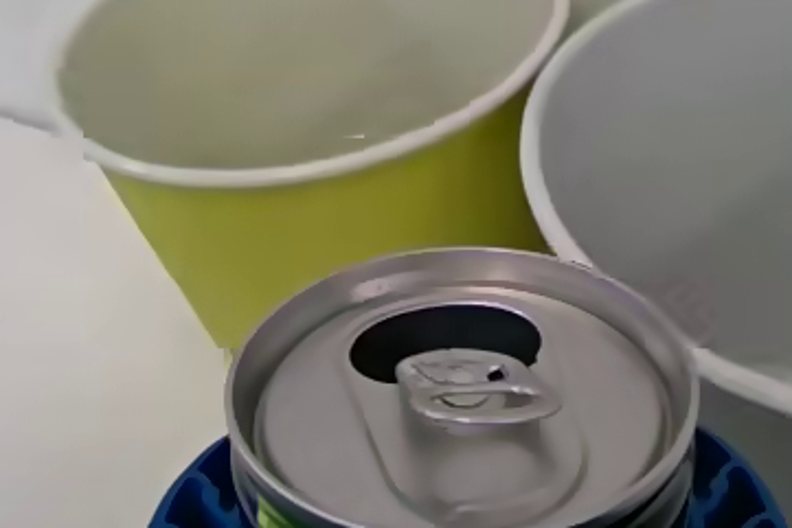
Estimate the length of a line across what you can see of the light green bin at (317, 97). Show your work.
Real size ≈ 17.0 cm
Edges: (109, 181), (565, 28)
Apparent size = √((565 − 109)² + (181 − 28)²) = 481 px
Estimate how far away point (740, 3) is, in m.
0.332
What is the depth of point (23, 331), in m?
0.541
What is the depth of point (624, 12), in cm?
31.6
